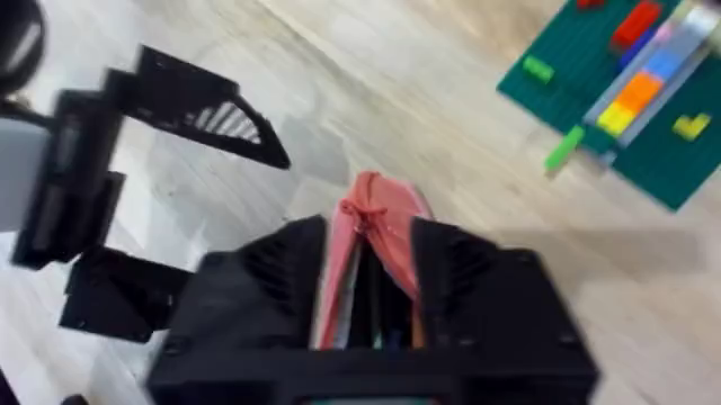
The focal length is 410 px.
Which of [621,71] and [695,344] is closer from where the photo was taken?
[695,344]

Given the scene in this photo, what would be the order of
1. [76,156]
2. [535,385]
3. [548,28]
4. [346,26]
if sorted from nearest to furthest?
1. [535,385]
2. [76,156]
3. [548,28]
4. [346,26]

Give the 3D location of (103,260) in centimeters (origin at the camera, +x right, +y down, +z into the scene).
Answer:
(-16.2, 4.0, 25.3)

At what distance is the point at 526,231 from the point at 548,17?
0.586ft

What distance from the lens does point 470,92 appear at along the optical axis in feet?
1.154

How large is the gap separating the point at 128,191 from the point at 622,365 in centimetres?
48.4

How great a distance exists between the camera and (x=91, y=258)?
9.85 inches

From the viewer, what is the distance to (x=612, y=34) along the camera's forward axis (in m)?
0.305

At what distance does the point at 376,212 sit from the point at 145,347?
30.5 centimetres

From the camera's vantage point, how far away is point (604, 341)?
0.298m

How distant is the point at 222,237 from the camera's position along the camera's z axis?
0.404 meters

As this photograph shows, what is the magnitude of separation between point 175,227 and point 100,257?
6.76 inches

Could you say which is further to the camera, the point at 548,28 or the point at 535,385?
the point at 548,28

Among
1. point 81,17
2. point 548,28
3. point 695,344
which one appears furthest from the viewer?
point 81,17

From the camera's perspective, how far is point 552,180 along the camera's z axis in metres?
0.323

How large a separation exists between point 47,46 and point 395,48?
46.2 cm

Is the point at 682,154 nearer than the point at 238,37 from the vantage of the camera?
Yes

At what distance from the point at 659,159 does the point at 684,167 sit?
0.64 inches

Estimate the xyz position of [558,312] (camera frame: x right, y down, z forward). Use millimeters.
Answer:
(55, 33, 118)

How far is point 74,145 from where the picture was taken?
21.3 centimetres

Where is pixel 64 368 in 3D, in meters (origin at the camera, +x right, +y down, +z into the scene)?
(-0.320, 0.183, 0.437)

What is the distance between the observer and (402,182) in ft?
1.152

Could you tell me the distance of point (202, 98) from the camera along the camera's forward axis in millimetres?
235
